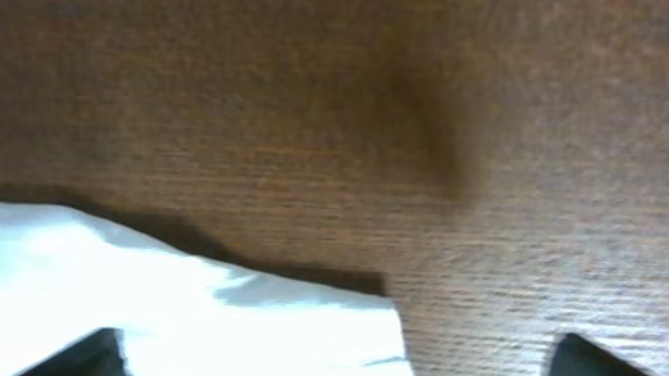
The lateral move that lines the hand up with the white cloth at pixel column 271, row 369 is 1.9 cm left.
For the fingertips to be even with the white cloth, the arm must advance 3.4 cm.
